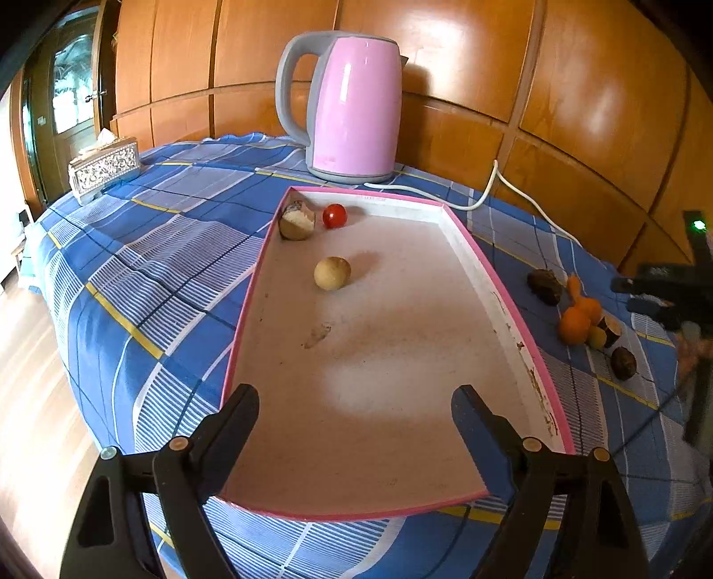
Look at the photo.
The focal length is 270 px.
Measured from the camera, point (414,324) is 193 mm away.
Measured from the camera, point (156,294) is 180 mm away.
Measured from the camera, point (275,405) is 138 mm away.
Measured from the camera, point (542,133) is 336 mm away.
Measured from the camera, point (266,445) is 122 mm away.
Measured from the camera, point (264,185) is 350 mm away.
